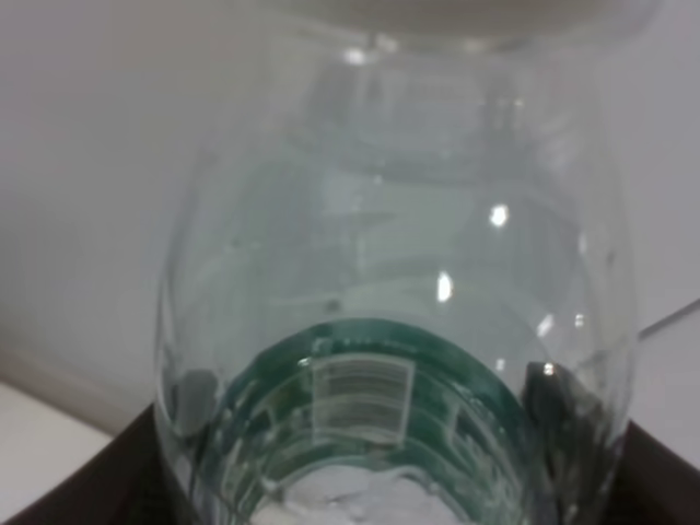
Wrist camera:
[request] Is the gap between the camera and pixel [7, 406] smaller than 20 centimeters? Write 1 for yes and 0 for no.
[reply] 0
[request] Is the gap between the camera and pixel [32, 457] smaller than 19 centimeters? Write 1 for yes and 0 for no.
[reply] 0
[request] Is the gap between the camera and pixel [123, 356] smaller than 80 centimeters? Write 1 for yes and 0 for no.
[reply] 1
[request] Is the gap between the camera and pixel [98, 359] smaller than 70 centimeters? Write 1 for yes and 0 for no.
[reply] 1
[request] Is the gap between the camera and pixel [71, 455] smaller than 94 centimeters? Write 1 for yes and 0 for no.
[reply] 1
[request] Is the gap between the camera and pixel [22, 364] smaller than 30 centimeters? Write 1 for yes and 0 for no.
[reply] 0
